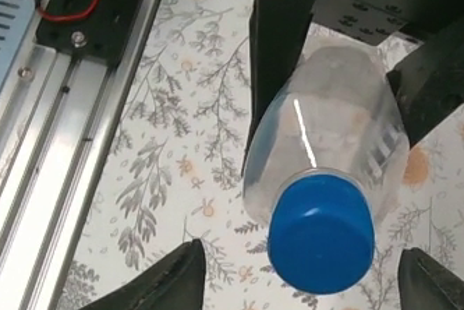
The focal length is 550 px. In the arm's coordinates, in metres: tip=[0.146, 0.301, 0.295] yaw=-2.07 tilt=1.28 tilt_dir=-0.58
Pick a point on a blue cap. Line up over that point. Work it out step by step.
Blue cap: at (322, 239)
Going straight down, the gripper lands at: (301, 259)
Gap right in the image ≈ 0.005 m
Gap up in the image ≈ 0.005 m
Image right, in the arm's axes = (cos(yaw), sin(yaw)) = (cos(-2.07), sin(-2.07)) = (-0.479, -0.878)
Image up, in the arm's axes = (-sin(yaw), cos(yaw)) = (0.878, -0.479)
Move = gap right × image right + gap up × image up = 0.005 × (-0.479, -0.878) + 0.005 × (0.878, -0.479) = (0.002, -0.007) m
Target = tip + move = (0.146, 0.301) + (0.002, -0.007) = (0.148, 0.294) m
Distance to move = √(0.002² + (-0.007)²) = 0.007 m
Lined up to begin with (within 0.02 m)? 0.007 < 0.02, so yes
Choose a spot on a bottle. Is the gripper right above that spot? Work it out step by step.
Bottle: at (328, 148)
Going straight down, the gripper lands at: (301, 259)
Gap right in the image ≈ 0.012 m
Gap up in the image ≈ 0.041 m
Image right, in the arm's axes = (cos(yaw), sin(yaw)) = (cos(-2.07), sin(-2.07)) = (-0.479, -0.878)
Image up, in the arm's axes = (-sin(yaw), cos(yaw)) = (0.878, -0.479)
Move = gap right × image right + gap up × image up = 0.012 × (-0.479, -0.878) + 0.041 × (0.878, -0.479) = (0.030, -0.030) m
Target = tip + move = (0.146, 0.301) + (0.030, -0.030) = (0.176, 0.271) m
Distance to move = √(0.030² + (-0.030)²) = 0.042 m
Lined up (within 0.02 m)? 0.042 ≥ 0.02, so no
